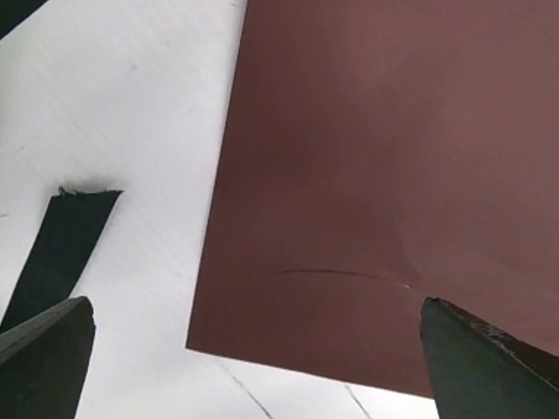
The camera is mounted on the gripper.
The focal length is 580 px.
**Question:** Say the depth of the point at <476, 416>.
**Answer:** 11.3 centimeters from the camera.

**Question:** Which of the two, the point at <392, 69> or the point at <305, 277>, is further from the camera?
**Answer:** I think the point at <305, 277>.

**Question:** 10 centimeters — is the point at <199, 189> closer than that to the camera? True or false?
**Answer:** False.

